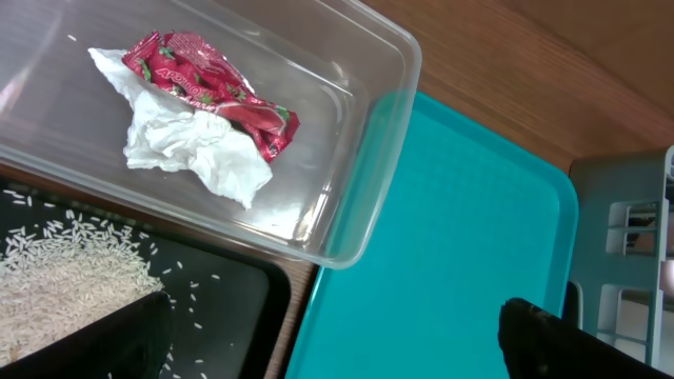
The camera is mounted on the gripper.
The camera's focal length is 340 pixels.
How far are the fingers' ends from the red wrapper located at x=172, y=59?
I'd put it at 0.238 m.
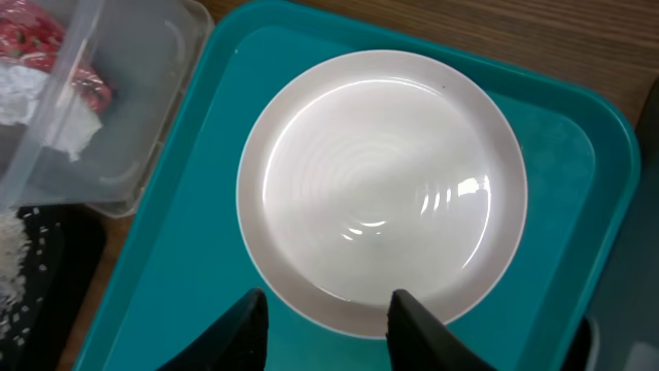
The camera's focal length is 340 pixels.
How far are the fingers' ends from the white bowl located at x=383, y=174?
I'd put it at 0.154 m.
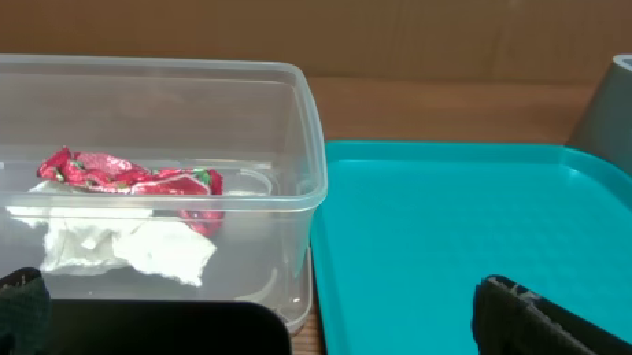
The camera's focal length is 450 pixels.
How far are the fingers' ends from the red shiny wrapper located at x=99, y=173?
I'd put it at 0.274 m.
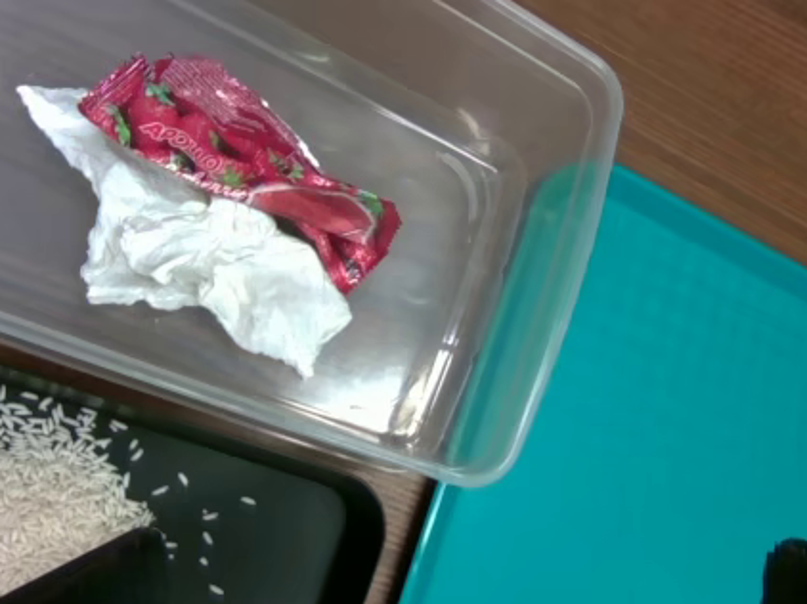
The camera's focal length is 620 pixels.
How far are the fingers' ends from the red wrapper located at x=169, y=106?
I'd put it at 0.237 m.
